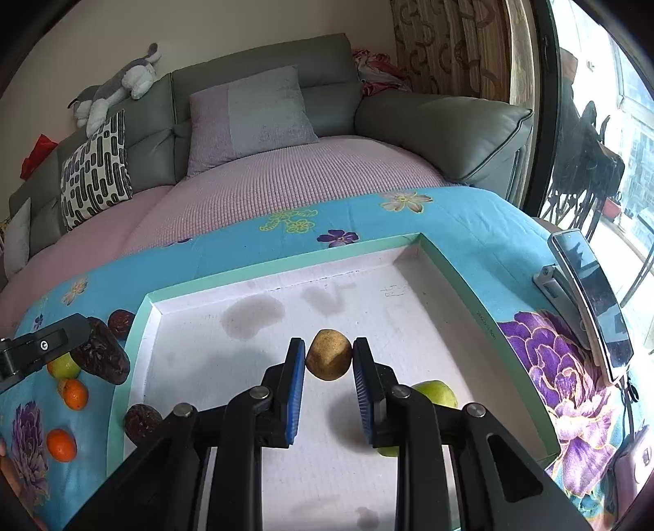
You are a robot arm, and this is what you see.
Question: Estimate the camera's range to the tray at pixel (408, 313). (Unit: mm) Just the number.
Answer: 201

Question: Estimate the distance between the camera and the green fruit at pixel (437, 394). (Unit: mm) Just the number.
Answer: 115

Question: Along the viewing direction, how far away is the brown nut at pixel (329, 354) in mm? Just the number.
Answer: 116

